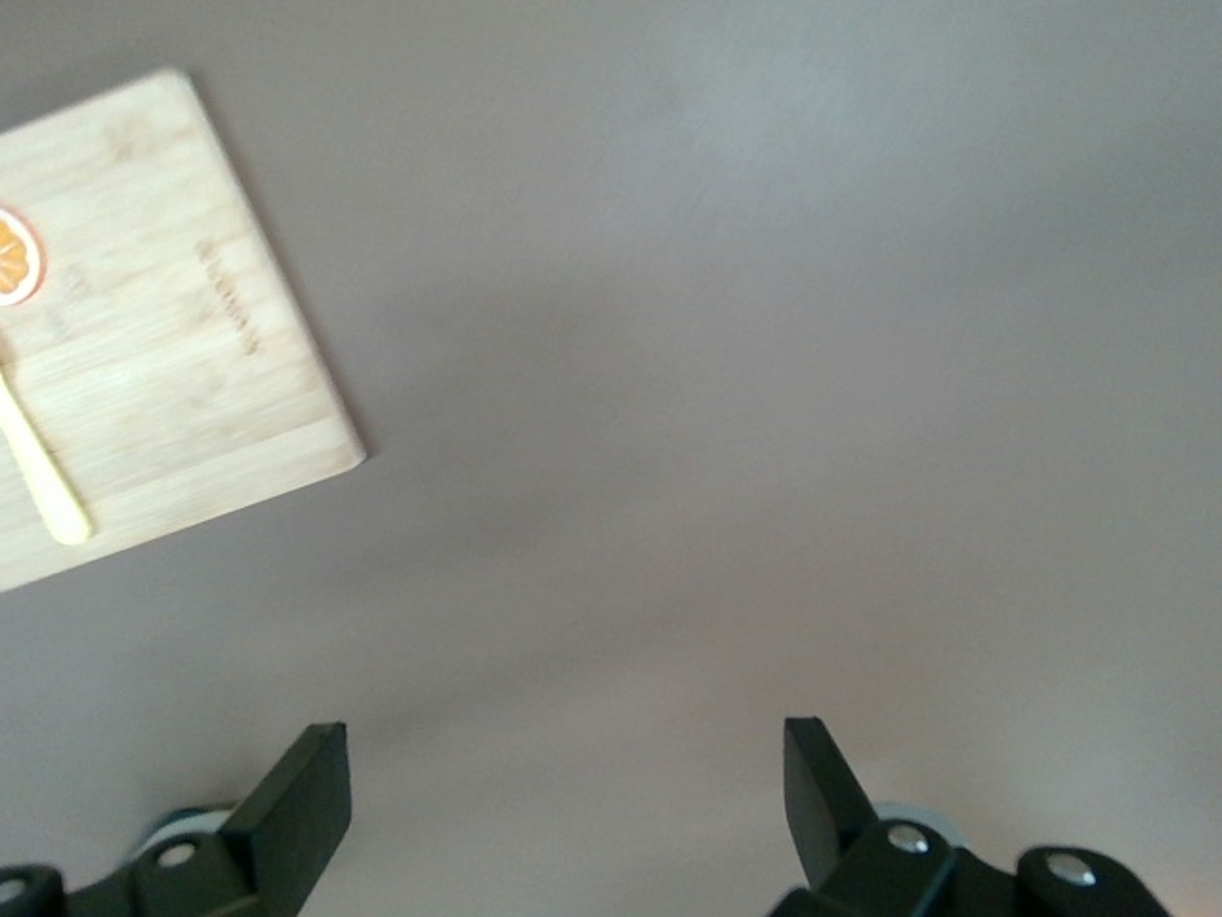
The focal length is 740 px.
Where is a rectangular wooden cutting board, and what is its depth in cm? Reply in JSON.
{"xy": [172, 344], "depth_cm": 44.1}
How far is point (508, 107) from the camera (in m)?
0.418
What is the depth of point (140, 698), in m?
0.525
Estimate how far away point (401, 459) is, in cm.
47.9
